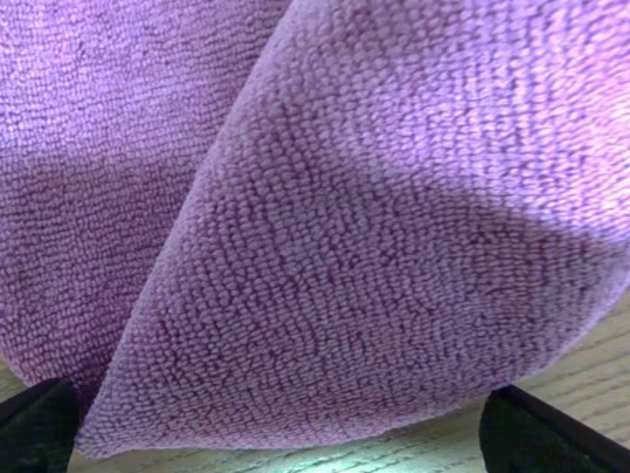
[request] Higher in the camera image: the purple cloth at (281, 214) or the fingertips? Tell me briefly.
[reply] The purple cloth at (281, 214) is higher in the camera image.
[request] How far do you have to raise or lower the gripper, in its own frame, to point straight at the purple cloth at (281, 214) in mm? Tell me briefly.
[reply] 44 millimeters up relative to the gripper axis.
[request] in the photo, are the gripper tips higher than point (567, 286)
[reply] No.
